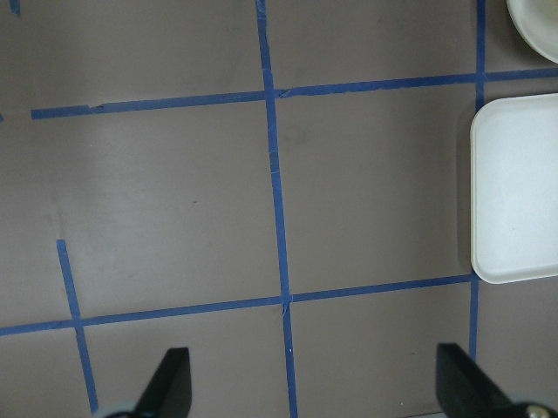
- What's the z-distance of point column 357, row 111 from the camera?
- 44.8 centimeters
- whether point column 76, row 130 is farther from the viewer than point column 394, row 297
- nope
- Quick one: depth of point column 154, row 330?
- 48.2 centimeters
- Point column 10, row 387 and point column 76, row 130: distance?
- 32.2 centimeters
